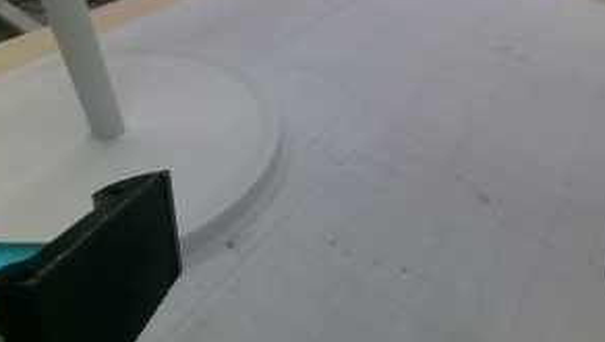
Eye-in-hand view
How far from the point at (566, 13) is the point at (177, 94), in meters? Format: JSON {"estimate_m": 0.418}
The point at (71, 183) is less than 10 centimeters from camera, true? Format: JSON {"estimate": false}
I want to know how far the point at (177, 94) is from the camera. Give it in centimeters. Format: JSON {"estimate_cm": 31.8}
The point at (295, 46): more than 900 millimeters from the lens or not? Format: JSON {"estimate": false}
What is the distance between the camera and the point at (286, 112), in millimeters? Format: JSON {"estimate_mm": 321}
